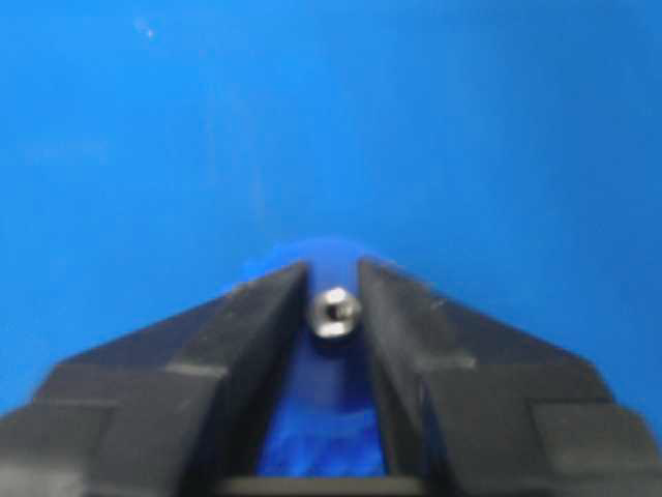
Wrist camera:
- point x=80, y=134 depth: 8.2 in
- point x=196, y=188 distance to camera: 8.2 in
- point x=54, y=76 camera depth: 8.3 in
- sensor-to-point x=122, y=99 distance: 8.3 in
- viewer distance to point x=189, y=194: 8.1 in
